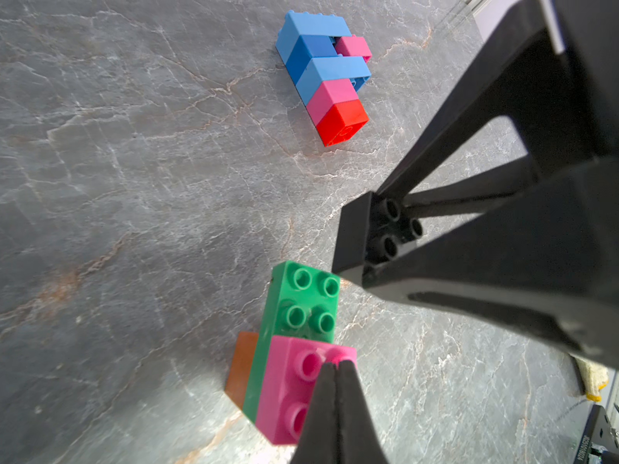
What is the range offset of point (379, 142) behind point (307, 191) (millimeters)? Just the number. -> 59
Depth reading at point (70, 176) (millimeters)? Just the number. -> 145
distance point (70, 176) and point (145, 98)
Use millimeters. Just the number. -> 62
Figure out whether point (142, 295) or point (145, 98) is nearer the camera. -> point (142, 295)
Please identify which of point (106, 328) and point (247, 317) is nearest the camera. -> point (106, 328)
Can you measure point (106, 328) to point (379, 142) (millimeters)? Just the number. -> 258
In the actual world, point (142, 295) is how far from point (307, 191) (millimeters)? Just the number. -> 126
